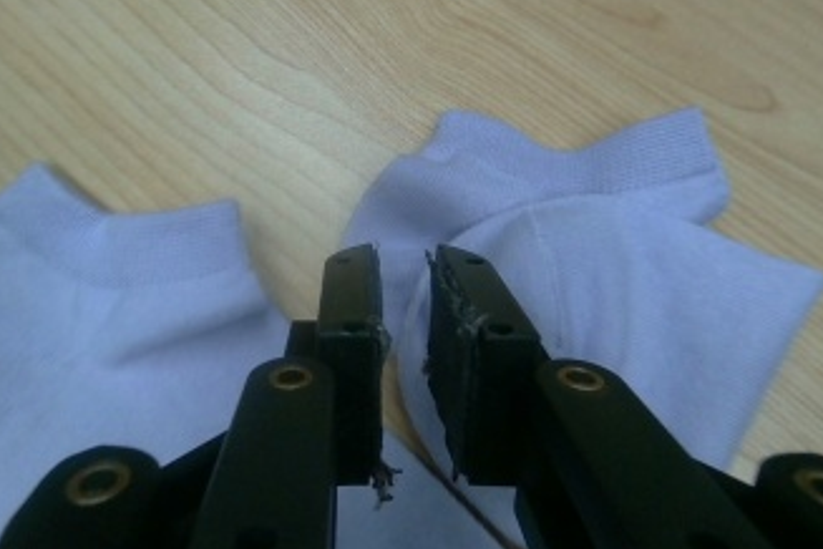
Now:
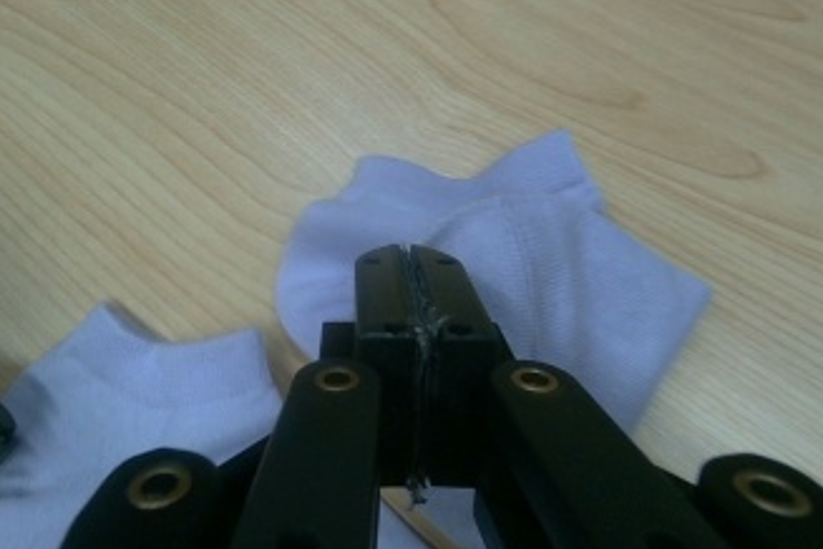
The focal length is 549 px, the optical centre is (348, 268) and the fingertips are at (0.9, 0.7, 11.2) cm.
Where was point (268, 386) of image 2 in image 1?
[246, 267]
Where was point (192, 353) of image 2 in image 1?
[153, 226]
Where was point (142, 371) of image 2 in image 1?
[87, 243]
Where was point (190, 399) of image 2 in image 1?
[147, 277]
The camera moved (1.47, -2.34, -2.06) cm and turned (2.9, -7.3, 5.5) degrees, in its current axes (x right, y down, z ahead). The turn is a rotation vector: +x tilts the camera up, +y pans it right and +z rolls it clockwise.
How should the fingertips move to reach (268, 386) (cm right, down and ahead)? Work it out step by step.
Match in image 1: (246, 267)
Lens distortion: small
Without the rotation = (246, 267) rotated by (-2.9, 7.3, -5.5) degrees = (319, 301)
Shift in y = 301 − 386 = -85 px
Pixels from centre = 301 − 268 = 33 px
Depth = (focal length × move down − pixels from centre × move ahead) / shift = (549 × (-2.34) − 33 × (-2.06)) / (-85) = (-1284.66 − (-67.98)) / (-85) = -1216.68 / (-85) = 14.3 cm
Right of the camera = (x − centre x) × depth / focal length = (268 − 348) × 14.3 / 549 = -2.1 cm
Down from the camera = (y − centre y) × depth / focal length = (386 − 268) × 14.3 / 549 = 3.1 cm
From the fingertips = (right, down, depth) − fingertips = (-2.1, 3.1, 14.3) − (0.9, 0.7, 11.2) = (-3.0, 2.4, 3.1) cm
Between the fingers? no
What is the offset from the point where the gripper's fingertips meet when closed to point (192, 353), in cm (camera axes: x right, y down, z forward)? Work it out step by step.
Match in image 1: (153, 226)
Lens distortion: small
Without the rotation = (153, 226) rotated by (-2.9, 7.3, -5.5) degrees = (227, 270)
Shift in y = 270 − 353 = -83 px
Pixels from centre = 270 − 268 = 2 px
Depth = (focal length × move down − pixels from centre × move ahead) / shift = (549 × (-2.34) − 2 × (-2.06)) / (-83) = (-1284.66 − (-4.12)) / (-83) = -1280.54 / (-83) = 15.4 cm
Right of the camera = (x − centre x) × depth / focal length = (192 − 348) × 15.4 / 549 = -4.4 cm
Down from the camera = (y − centre y) × depth / focal length = (353 − 268) × 15.4 / 549 = 2.4 cm
From the fingertips = (right, down, depth) − fingertips = (-4.4, 2.4, 15.4) − (0.9, 0.7, 11.2) = (-5.3, 1.7, 4.2) cm
Between the fingers? no
